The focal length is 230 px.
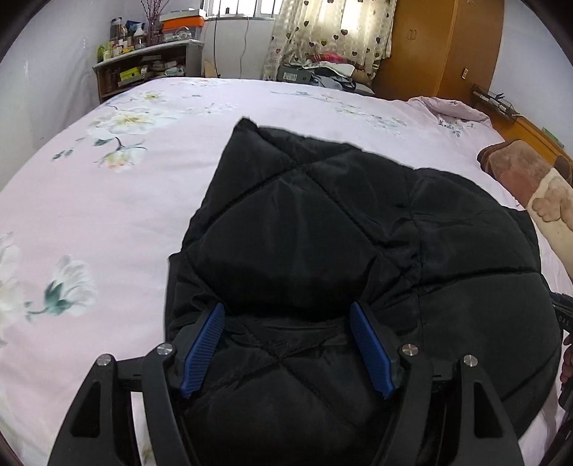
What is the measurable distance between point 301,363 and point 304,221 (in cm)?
7.3

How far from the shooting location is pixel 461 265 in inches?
4.50

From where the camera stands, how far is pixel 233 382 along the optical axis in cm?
8.2

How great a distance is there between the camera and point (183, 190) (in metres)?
0.232

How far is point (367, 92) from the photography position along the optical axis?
1.347 meters

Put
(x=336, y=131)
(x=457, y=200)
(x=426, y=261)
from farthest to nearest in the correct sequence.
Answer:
(x=336, y=131)
(x=457, y=200)
(x=426, y=261)

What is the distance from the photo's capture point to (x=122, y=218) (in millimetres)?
185

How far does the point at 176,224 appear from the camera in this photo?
0.651 feet

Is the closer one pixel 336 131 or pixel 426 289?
pixel 426 289

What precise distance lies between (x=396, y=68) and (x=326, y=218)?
1.897 metres

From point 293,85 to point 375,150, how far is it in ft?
2.116

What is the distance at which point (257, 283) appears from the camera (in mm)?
111

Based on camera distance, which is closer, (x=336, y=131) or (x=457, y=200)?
(x=457, y=200)

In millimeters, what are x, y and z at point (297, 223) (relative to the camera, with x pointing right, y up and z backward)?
(6, 5, -122)

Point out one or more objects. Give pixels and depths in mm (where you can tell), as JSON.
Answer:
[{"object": "black quilted padded jacket", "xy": [307, 220], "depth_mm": 122}, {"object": "pink flowered bed sheet", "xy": [105, 213], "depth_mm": 183}, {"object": "wooden wardrobe", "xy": [436, 40]}, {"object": "cluttered shelf", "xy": [142, 66]}]

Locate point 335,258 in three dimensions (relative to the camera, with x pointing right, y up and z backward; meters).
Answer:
(0.025, -0.013, -0.115)

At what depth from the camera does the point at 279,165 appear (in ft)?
0.446

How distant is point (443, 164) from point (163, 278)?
632mm
